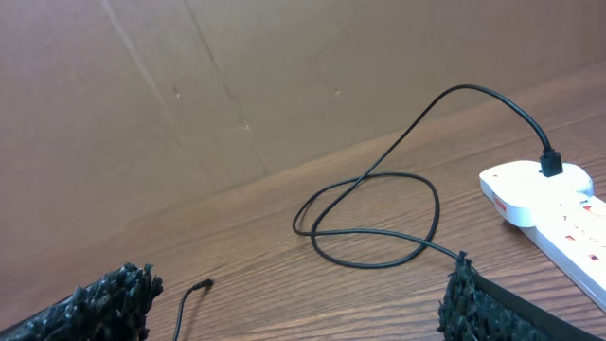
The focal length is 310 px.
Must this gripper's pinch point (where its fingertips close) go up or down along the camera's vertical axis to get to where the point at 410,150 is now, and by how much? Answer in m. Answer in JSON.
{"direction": "up", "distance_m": 0.067}

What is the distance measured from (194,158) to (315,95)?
29.3cm

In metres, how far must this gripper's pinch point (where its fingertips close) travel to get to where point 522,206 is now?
0.255

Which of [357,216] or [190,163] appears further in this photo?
[190,163]

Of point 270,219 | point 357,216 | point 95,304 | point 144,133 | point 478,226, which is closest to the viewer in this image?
point 95,304

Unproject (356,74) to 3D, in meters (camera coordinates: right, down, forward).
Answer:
(0.104, -0.176, 0.571)

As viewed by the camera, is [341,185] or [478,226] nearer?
[478,226]

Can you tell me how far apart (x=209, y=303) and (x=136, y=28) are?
49.4 centimetres

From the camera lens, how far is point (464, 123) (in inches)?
20.78

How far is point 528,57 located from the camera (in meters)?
0.544

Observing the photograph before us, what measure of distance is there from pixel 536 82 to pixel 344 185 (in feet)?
1.332

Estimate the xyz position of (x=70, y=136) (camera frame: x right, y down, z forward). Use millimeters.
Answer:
(-494, -69, 655)

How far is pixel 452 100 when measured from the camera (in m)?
0.582

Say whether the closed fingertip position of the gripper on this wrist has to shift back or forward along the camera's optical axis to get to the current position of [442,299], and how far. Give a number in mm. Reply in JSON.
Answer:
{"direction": "forward", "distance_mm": 175}

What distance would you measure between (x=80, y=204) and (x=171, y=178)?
250mm

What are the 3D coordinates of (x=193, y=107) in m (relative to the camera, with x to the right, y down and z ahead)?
(-0.214, -0.123, 0.615)

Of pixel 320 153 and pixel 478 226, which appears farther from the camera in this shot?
pixel 320 153

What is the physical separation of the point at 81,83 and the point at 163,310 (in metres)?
0.479

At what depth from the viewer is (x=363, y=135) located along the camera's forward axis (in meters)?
0.621

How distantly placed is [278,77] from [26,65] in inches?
19.48

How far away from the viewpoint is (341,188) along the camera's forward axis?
0.497 meters

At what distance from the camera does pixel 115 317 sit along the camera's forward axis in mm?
77

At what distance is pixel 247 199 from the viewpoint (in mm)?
600

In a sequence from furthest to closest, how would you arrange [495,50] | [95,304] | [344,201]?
1. [495,50]
2. [344,201]
3. [95,304]

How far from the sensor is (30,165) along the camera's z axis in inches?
27.16

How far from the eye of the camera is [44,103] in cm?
62.5

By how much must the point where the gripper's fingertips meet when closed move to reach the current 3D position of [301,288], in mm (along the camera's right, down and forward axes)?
(2, 100, 252)
